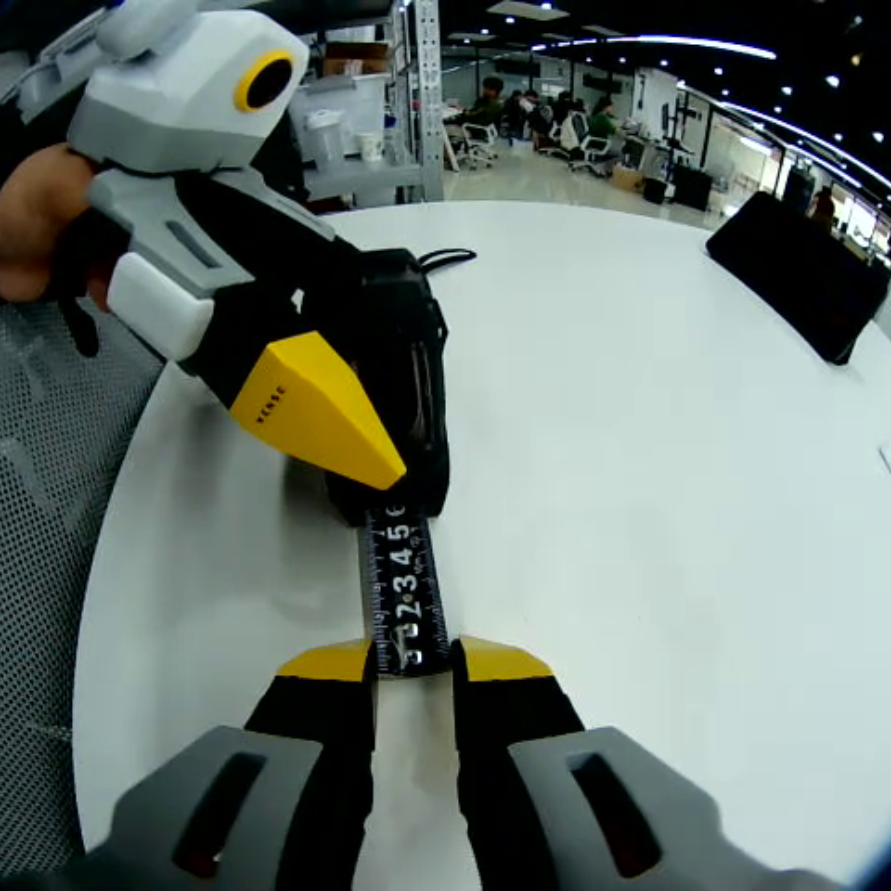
Question: Could you tell me the width of the tape measure? Report lengths in m.
Answer: 0.023 metres

Question: What's the range from the camera to the tape measure?
A) 0.127 metres B) 0.229 metres C) 0.411 metres D) 0.739 metres
Answer: A)

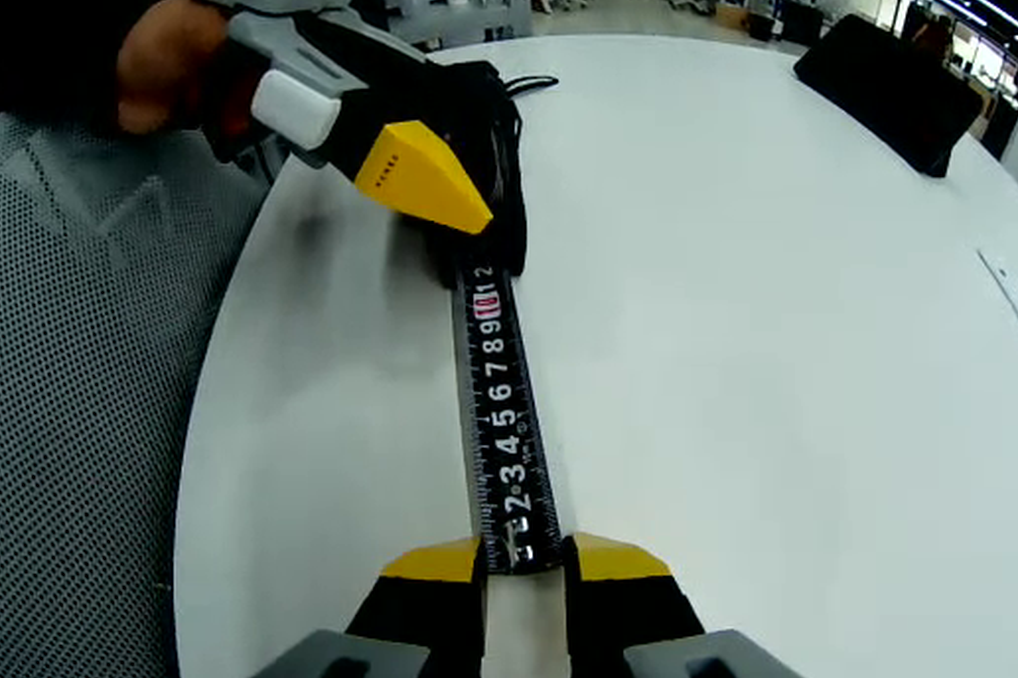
Question: What's the range from the camera to the tape measure?
A) 0.223 metres B) 0.127 metres C) 0.391 metres
Answer: B)

